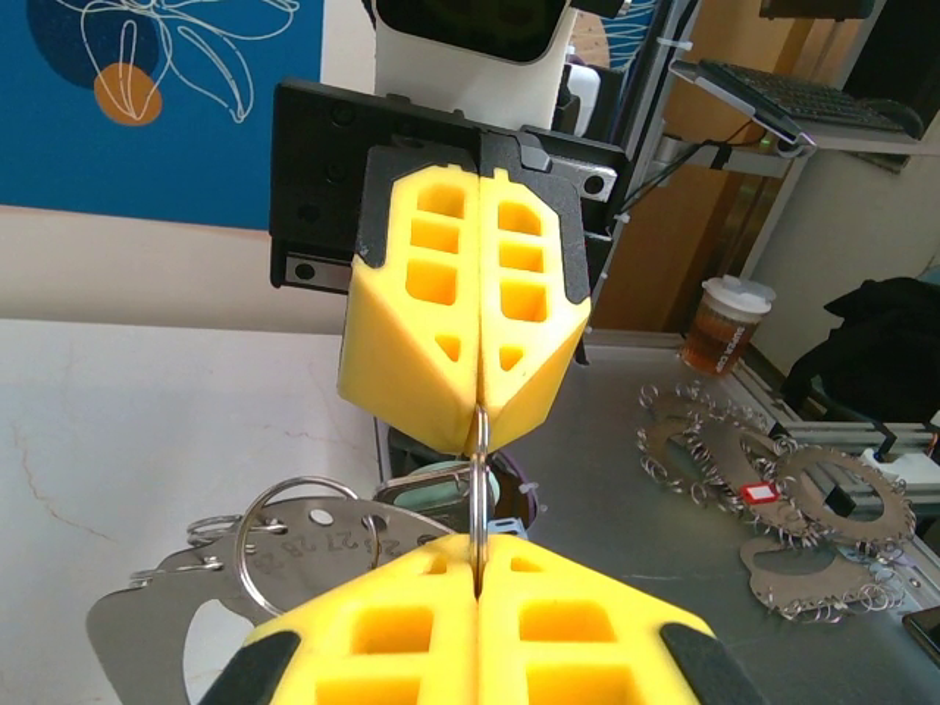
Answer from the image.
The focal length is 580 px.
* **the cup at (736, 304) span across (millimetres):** 79
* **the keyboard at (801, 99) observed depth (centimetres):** 62.8
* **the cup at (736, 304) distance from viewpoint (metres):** 0.788
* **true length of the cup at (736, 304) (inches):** 5.5
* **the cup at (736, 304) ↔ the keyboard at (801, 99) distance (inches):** 10.5
